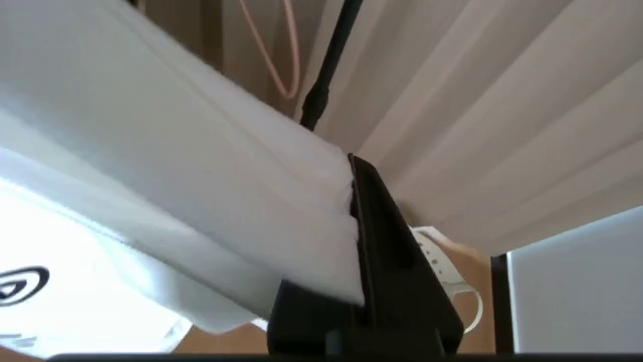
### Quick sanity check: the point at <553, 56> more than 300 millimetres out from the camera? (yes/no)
Yes

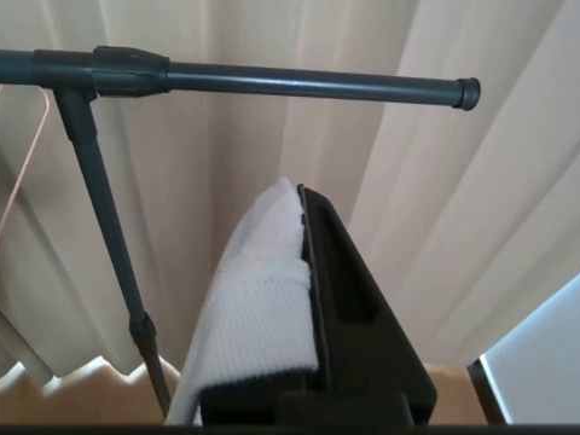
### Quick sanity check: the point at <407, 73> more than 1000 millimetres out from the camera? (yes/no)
No

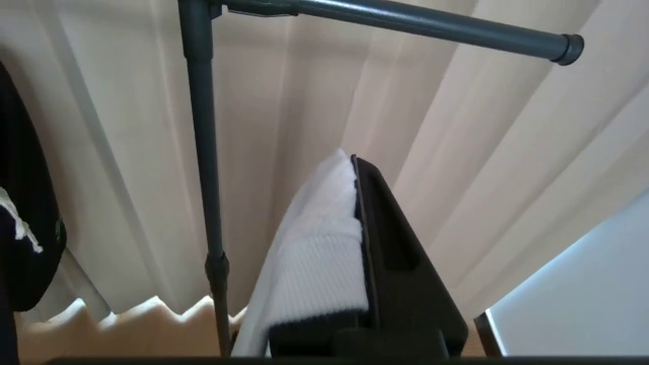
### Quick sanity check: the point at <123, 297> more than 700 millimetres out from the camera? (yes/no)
Yes

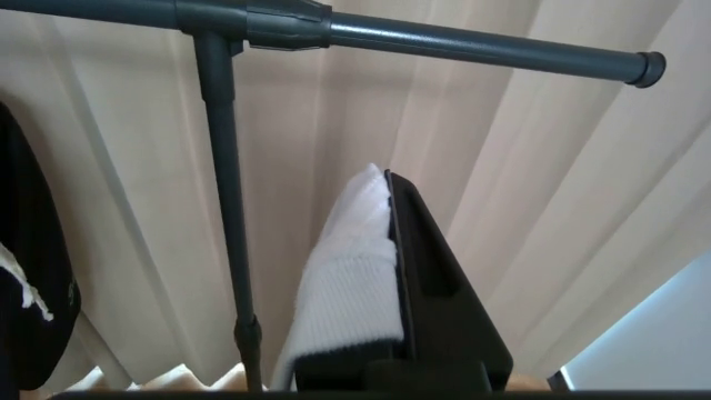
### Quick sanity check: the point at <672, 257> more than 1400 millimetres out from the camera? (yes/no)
No

